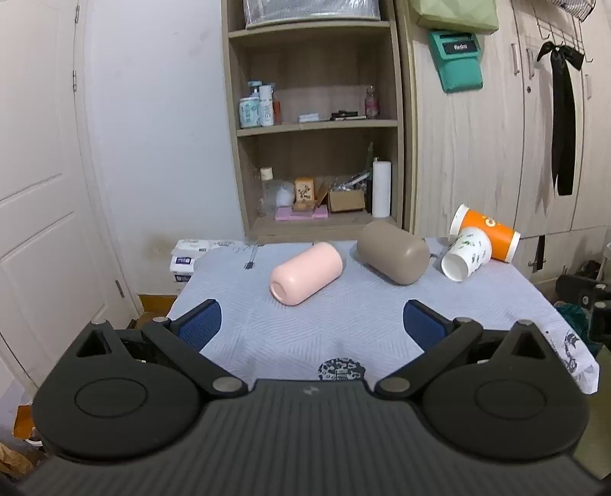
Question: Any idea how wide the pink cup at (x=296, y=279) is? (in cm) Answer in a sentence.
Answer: The real width of the pink cup at (x=296, y=279) is roughly 5.9 cm.

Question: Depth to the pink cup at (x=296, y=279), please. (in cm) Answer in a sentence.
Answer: Relative to the camera, the pink cup at (x=296, y=279) sits at a depth of 38.1 cm.

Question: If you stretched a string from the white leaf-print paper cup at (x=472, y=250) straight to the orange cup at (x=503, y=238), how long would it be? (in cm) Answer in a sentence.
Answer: The vector from the white leaf-print paper cup at (x=472, y=250) to the orange cup at (x=503, y=238) has a length of 10.2 cm.

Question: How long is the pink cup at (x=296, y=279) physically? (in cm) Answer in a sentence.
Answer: Along its longest axis, the pink cup at (x=296, y=279) measures 11.6 cm.

